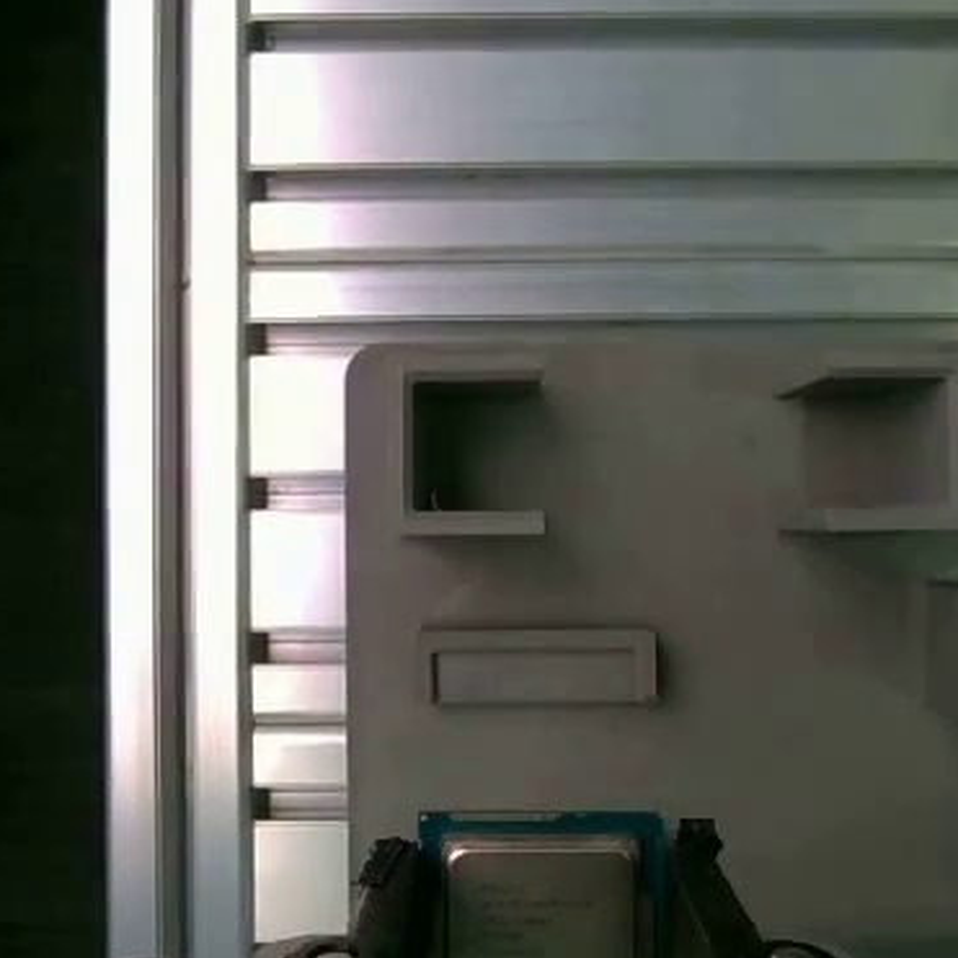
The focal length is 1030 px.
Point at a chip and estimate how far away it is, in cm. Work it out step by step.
Pixel: (548, 894)
Edge pixels: (440, 934), (652, 934)
Apparent size = 652 − 440 = 212 px
Actual size ≈ 3.2 cm
Depth = focal length × actual size ÷ apparent size = 1030 × 3.2 ÷ 212 = 15.5 cm
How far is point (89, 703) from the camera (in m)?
1.11
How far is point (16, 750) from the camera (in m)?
1.11
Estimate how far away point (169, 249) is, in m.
0.27
